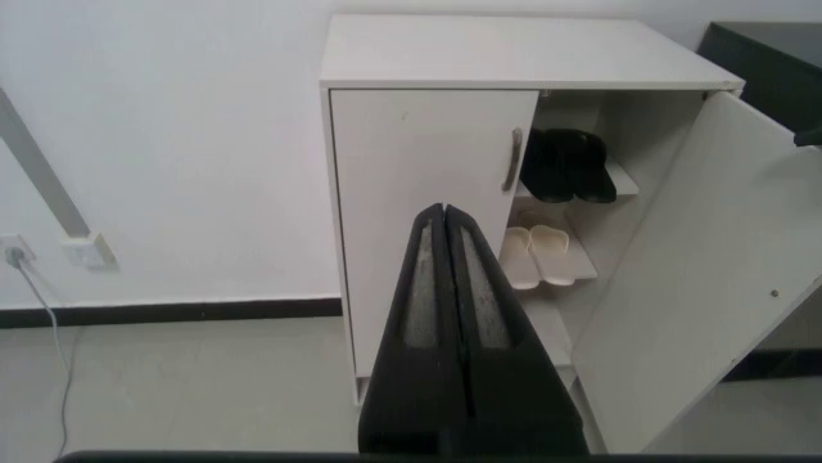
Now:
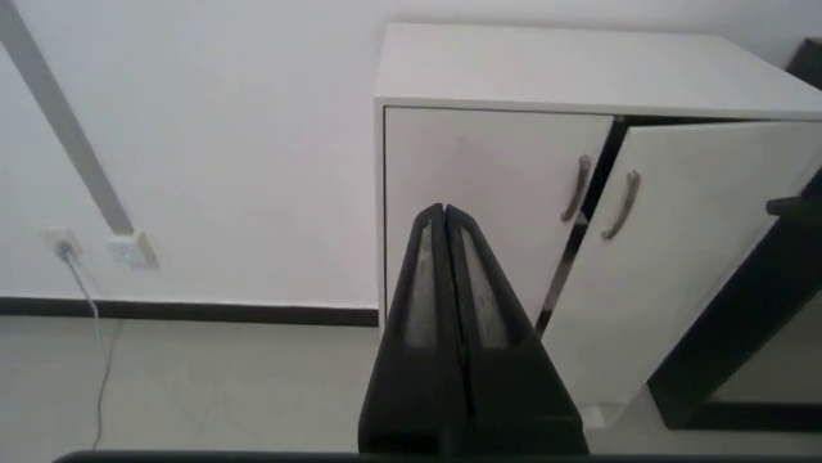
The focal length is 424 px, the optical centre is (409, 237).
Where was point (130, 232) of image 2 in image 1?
[86, 234]
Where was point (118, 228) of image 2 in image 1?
[74, 231]
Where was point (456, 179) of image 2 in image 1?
[402, 156]
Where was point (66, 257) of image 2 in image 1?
[18, 265]
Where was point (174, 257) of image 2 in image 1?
[134, 258]
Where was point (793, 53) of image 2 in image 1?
[702, 35]
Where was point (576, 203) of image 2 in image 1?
[513, 174]
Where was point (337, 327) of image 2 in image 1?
[305, 318]
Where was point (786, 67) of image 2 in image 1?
[696, 47]
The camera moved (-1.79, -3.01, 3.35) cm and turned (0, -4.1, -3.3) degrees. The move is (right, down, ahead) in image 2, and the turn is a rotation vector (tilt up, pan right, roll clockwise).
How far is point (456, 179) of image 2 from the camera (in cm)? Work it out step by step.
Match in image 1: (402, 156)
Lens distortion: small
Corrected for the turn = (402, 156) rotated by (0, 4.1, 3.3) degrees = (437, 156)
Disparity in y = 156 - 179 = -23 px
Pixels from centre = 156 - 237 = -81 px
Depth = (focal length * move down - pixels from centre * move ahead) / disparity = (424 * (-3.01) - (-81) * 3.35) / (-23) = (-1276.24 - (-271.35)) / (-23) = -1004.89 / (-23) = 43.7 cm
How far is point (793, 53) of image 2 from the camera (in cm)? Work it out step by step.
Match in image 1: (702, 35)
Lens distortion: small
Corrected for the turn = (702, 35) rotated by (0, 4.1, 3.3) degrees = (761, 43)
Disparity in x = 761 - 793 = -32 px
Pixels from centre = 761 - 409 = 352 px
Depth = (focal length * move right - pixels from centre * move ahead) / disparity = (424 * (-1.79) - 352 * 3.35) / (-32) = (-758.96 - 1179.2) / (-32) = -1938.16 / (-32) = 60.6 cm
